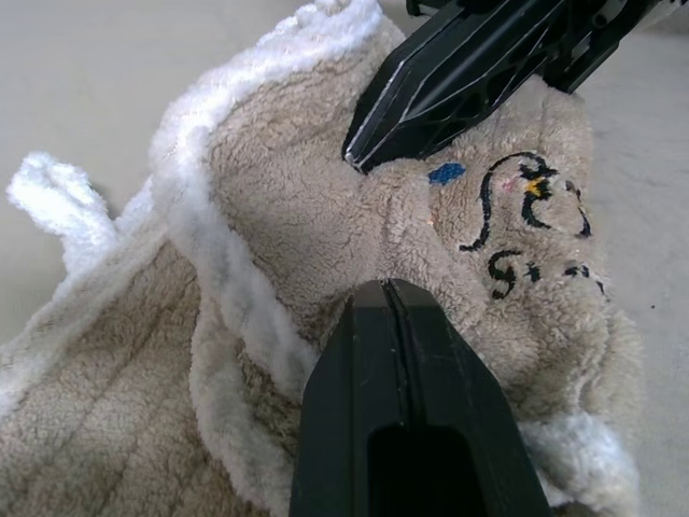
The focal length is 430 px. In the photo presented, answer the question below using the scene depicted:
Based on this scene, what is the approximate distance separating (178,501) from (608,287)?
9.5 cm

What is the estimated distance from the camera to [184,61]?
168mm

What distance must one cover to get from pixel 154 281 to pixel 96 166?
5.7cm

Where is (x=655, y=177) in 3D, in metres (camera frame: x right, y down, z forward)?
(0.101, -0.027, 0.137)

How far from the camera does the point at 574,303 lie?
0.282 feet

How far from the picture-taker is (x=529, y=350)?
8.6cm

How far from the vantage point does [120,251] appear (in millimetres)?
103

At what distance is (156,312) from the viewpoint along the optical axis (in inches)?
3.76

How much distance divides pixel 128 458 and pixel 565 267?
3.78 inches

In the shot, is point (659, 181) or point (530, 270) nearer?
point (530, 270)

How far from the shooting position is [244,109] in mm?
98

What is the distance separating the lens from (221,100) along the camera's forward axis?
3.70 inches

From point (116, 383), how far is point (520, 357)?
82 mm

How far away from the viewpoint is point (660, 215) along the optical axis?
0.415 feet

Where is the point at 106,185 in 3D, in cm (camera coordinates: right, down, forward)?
(-7.1, -2.2, 12.6)

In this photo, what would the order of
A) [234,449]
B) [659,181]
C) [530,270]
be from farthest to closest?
[659,181]
[530,270]
[234,449]

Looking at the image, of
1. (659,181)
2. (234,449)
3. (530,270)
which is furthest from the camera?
(659,181)

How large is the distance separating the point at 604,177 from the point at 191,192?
12.5 centimetres

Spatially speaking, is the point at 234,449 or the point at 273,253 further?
the point at 273,253

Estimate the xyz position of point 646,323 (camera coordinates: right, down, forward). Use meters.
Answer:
(0.074, 0.016, 0.103)

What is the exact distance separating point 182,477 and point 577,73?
155 millimetres

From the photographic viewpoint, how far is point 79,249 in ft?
0.336

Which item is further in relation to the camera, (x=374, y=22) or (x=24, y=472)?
(x=374, y=22)
